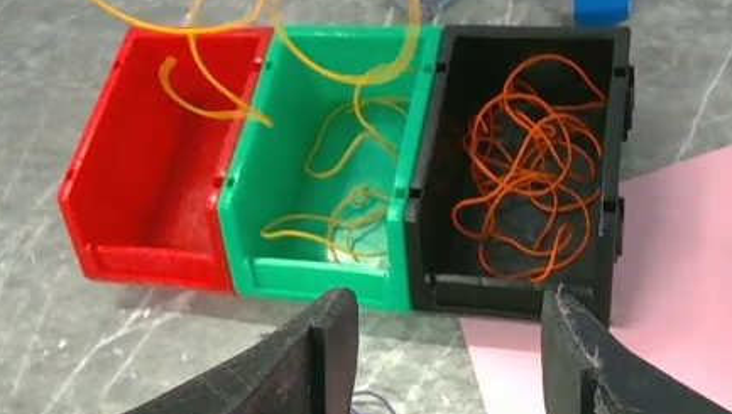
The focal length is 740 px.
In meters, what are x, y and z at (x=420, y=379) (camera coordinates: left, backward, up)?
(-0.035, -0.463, -0.109)

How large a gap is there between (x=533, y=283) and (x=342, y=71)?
21.5 cm

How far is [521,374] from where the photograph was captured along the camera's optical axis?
17.39 inches

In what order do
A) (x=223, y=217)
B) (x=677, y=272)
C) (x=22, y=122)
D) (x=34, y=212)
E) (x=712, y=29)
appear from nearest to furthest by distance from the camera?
(x=677, y=272), (x=223, y=217), (x=712, y=29), (x=34, y=212), (x=22, y=122)

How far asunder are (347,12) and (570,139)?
0.764 ft

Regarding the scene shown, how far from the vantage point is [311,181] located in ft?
1.81

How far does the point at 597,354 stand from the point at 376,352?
389mm

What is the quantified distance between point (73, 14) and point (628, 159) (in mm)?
524

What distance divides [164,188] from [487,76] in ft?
0.89

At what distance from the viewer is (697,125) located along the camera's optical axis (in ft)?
1.56

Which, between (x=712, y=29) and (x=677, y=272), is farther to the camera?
(x=712, y=29)

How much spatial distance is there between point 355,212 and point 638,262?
0.20 metres

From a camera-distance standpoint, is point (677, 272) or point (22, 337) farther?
point (22, 337)

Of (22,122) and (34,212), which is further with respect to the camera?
(22,122)

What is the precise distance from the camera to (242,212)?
1.581 ft

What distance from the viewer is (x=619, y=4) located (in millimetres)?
515

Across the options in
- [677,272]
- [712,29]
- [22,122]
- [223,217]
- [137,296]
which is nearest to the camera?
[677,272]

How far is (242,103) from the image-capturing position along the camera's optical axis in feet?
1.65

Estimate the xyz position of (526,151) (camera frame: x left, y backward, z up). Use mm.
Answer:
(-107, -479, 37)

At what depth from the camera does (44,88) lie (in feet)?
2.26

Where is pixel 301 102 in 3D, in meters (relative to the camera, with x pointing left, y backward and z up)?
(0.044, -0.542, 0.075)

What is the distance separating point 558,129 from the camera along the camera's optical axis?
0.48 meters

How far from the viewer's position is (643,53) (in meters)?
0.51
